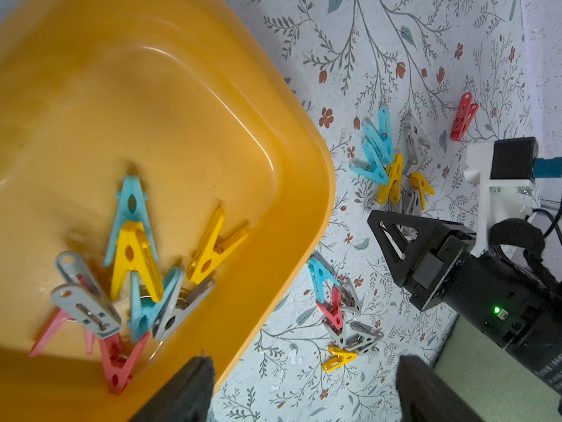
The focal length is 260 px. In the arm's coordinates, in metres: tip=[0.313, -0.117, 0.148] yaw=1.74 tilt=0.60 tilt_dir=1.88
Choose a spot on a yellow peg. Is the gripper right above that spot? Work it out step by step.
Yellow peg: pixel (134, 256)
Spot straight below the gripper: (215, 239)
Gap right in the image ≈ -0.051 m
Gap up in the image ≈ 0.007 m, ignoring height (the point only appears below the landing spot because of the viewpoint)
Image right, in the arm's axes = (cos(yaw), sin(yaw)) = (cos(1.74), sin(1.74)) = (-0.168, 0.986)
Image up, in the arm's axes = (-sin(yaw), cos(yaw)) = (-0.986, -0.168)
Move = gap right × image right + gap up × image up = -0.051 × (-0.168, 0.986) + 0.007 × (-0.986, -0.168) = (0.002, -0.051) m
Target = tip + move = (0.313, -0.117) + (0.002, -0.051) = (0.315, -0.168) m
Distance to move = √(0.002² + (-0.051)²) = 0.051 m
Lined up (within 0.02 m)? 0.051 ≥ 0.02, so no
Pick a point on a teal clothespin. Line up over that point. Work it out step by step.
Teal clothespin: pixel (131, 196)
Spot straight below the gripper: (215, 239)
Gap right in the image ≈ -0.045 m
Gap up in the image ≈ 0.038 m
Image right, in the arm's axes = (cos(yaw), sin(yaw)) = (cos(1.74), sin(1.74)) = (-0.168, 0.986)
Image up, in the arm's axes = (-sin(yaw), cos(yaw)) = (-0.986, -0.168)
Move = gap right × image right + gap up × image up = -0.045 × (-0.168, 0.986) + 0.038 × (-0.986, -0.168) = (-0.030, -0.051) m
Target = tip + move = (0.313, -0.117) + (-0.030, -0.051) = (0.283, -0.168) m
Distance to move = √((-0.030)² + (-0.051)²) = 0.059 m
Lined up before the move (within 0.02 m)? 0.059 ≥ 0.02, so no
